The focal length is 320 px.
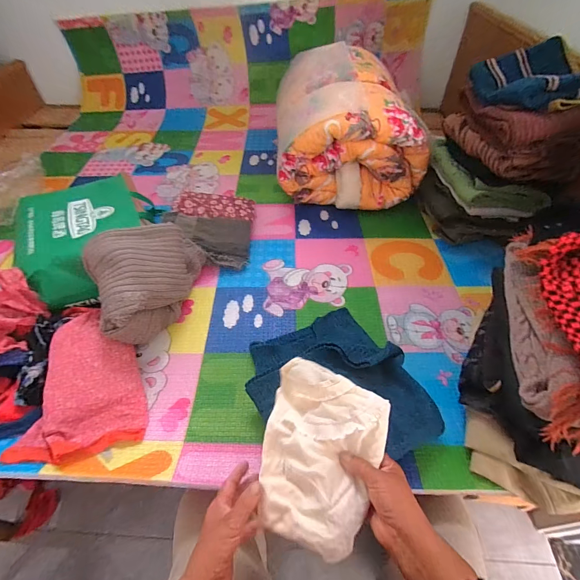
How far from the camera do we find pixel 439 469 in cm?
54.0

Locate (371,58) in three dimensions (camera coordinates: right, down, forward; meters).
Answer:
(0.290, -0.830, 1.163)

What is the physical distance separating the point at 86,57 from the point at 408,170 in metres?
1.68

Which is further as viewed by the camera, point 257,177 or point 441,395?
point 257,177

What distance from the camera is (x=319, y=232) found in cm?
98.3

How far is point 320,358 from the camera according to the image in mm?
645

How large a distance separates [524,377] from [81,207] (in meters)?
1.07

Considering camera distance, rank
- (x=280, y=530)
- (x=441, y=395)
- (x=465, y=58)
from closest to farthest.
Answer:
(x=280, y=530), (x=441, y=395), (x=465, y=58)

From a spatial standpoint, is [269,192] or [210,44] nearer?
[269,192]

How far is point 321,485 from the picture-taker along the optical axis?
0.41 metres

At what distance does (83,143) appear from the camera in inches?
56.02

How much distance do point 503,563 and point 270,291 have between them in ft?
3.03

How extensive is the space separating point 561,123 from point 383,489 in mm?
741

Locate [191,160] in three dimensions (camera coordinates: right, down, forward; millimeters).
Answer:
(-394, -520, 1303)

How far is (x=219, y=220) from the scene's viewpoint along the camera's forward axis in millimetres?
937

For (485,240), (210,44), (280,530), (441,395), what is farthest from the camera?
(210,44)

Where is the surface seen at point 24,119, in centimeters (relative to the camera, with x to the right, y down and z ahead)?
(-137.4, -88.4, 168.0)

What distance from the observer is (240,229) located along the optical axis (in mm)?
944

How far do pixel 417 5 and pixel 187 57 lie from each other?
103.9cm

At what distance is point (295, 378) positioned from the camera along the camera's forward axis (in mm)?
485

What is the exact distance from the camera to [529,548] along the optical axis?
0.88m

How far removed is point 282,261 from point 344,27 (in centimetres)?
125.9

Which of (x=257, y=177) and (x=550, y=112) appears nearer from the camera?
(x=550, y=112)
